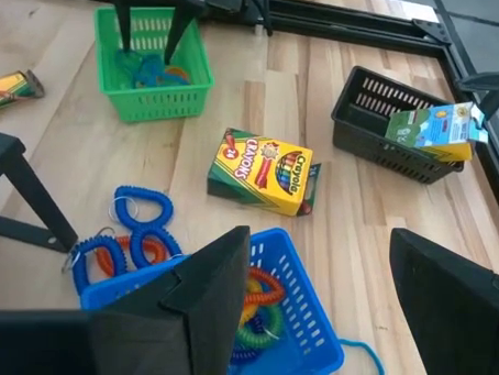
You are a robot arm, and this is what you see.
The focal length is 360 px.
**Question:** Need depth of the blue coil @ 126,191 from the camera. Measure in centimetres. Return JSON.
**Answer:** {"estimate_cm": 33.9}

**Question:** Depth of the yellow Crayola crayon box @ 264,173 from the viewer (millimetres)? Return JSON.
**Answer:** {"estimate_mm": 362}

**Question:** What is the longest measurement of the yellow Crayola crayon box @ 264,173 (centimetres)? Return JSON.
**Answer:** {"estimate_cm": 11.0}

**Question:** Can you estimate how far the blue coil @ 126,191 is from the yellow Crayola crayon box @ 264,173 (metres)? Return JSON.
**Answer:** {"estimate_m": 0.132}

